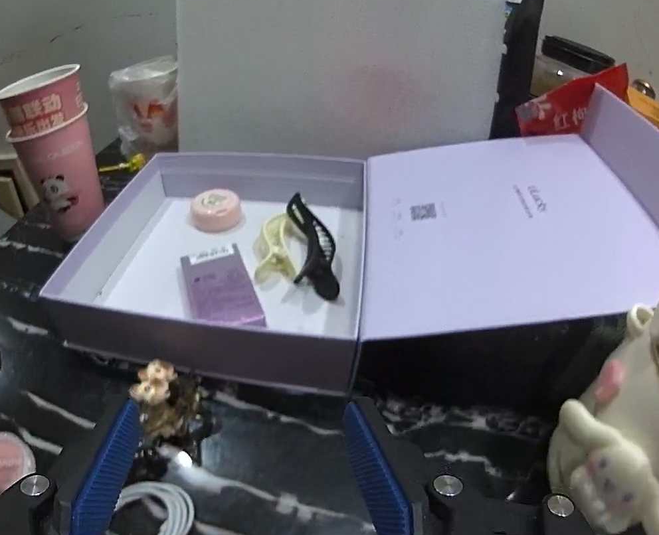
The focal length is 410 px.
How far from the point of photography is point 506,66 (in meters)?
0.32

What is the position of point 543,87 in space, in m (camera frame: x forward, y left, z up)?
(0.439, -0.285, 0.228)

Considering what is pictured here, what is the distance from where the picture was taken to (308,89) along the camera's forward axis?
382mm

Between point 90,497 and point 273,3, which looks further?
point 273,3

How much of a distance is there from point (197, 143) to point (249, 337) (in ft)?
1.01

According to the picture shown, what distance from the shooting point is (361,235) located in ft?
1.25

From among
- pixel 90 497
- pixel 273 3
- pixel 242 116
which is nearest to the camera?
pixel 90 497

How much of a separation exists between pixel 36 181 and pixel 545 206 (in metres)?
0.43

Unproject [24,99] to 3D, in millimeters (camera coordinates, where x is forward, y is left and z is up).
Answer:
(254, 247, 151)

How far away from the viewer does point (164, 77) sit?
0.43 metres

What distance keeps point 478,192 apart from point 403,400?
6.35 inches

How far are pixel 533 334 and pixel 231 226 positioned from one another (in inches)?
11.47

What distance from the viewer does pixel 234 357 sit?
24.6cm

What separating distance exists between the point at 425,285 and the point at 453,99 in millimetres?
209

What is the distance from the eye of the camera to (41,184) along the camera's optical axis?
31.4 centimetres

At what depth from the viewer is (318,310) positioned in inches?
12.28

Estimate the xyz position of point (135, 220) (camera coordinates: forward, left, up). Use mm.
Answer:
(365, 186, 48)

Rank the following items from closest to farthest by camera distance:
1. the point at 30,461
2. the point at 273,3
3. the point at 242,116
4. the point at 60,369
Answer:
the point at 30,461
the point at 60,369
the point at 273,3
the point at 242,116

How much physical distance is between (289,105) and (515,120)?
225mm

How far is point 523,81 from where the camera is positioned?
31.7cm

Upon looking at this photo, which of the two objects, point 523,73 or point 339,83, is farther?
point 339,83

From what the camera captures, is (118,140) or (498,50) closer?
(498,50)

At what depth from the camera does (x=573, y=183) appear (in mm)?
277
